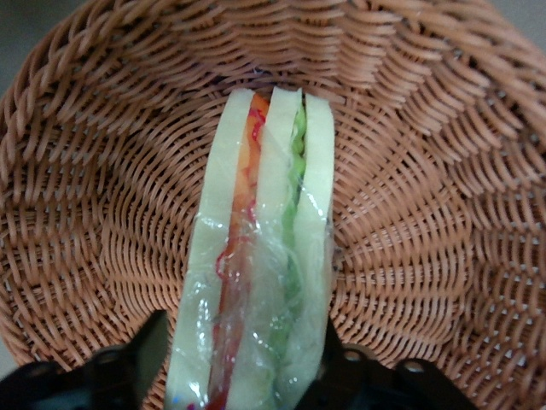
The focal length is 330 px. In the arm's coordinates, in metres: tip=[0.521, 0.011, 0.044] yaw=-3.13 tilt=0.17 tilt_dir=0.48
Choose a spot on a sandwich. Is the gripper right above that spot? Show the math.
Sandwich: pixel (264, 256)
Where the gripper would land: (262, 286)
Gap right in the picture ≈ 0.016 m
Gap up in the picture ≈ 0.050 m
Picture right, in the arm's axes = (cos(yaw), sin(yaw)) = (cos(-3.13), sin(-3.13)) = (-1.000, -0.012)
Picture up, in the arm's axes = (-sin(yaw), cos(yaw)) = (0.012, -1.000)
Move = gap right × picture right + gap up × picture up = 0.016 × (-1.000, -0.012) + 0.050 × (0.012, -1.000) = (-0.015, -0.050) m
Target = tip + move = (0.521, 0.011) + (-0.015, -0.050) = (0.506, -0.039) m
Length of the move = √((-0.015)² + (-0.050)²) = 0.052 m
Lined up (within 0.02 m)? 0.052 ≥ 0.02, so no
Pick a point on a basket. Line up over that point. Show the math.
Basket: pixel (410, 213)
Where the gripper would land: (262, 286)
Gap right in the picture ≈ 0.079 m
Gap up in the picture ≈ 0.046 m
Picture right, in the arm's axes = (cos(yaw), sin(yaw)) = (cos(-3.13), sin(-3.13)) = (-1.000, -0.012)
Picture up, in the arm's axes = (-sin(yaw), cos(yaw)) = (0.012, -1.000)
Move = gap right × picture right + gap up × picture up = 0.079 × (-1.000, -0.012) + 0.046 × (0.012, -1.000) = (-0.078, -0.047) m
Target = tip + move = (0.521, 0.011) + (-0.078, -0.047) = (0.443, -0.036) m
Length of the move = √((-0.078)² + (-0.047)²) = 0.091 m
Already lined up (within 0.02 m)? 0.091 ≥ 0.02, so no
